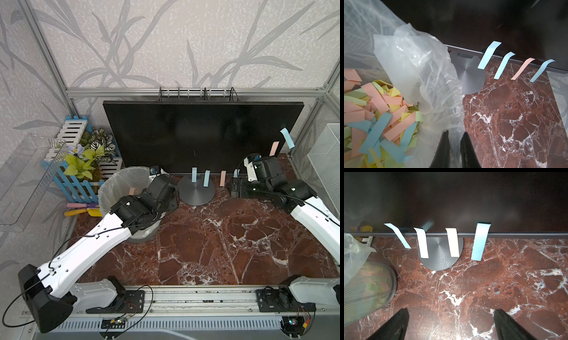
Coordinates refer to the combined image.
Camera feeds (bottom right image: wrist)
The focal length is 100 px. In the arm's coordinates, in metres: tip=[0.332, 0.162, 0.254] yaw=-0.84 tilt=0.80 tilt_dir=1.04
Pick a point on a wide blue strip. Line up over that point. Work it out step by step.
Wide blue strip: at (480, 241)
Spot straight below the gripper: (472, 295)
Offset right in the picture ≈ 0.034 m
Offset up in the picture ≈ 0.095 m
Picture right, in the arm's axes = (cos(yaw), sin(yaw)) = (cos(-0.84), sin(-0.84)) = (0.667, -0.745)
Picture up, in the arm's axes = (-sin(yaw), cos(yaw)) = (0.745, 0.667)
Move = offset right × picture right + offset up × picture up = 0.034 × (0.667, -0.745) + 0.095 × (0.745, 0.667) = (0.093, 0.038) m
Target = tip + move = (0.332, 0.162) + (0.093, 0.038) = (0.425, 0.200) m
Distance to move = √(0.093² + 0.038²) = 0.100 m
Lined up already (within 0.02 m)? 0.100 ≥ 0.02, so no
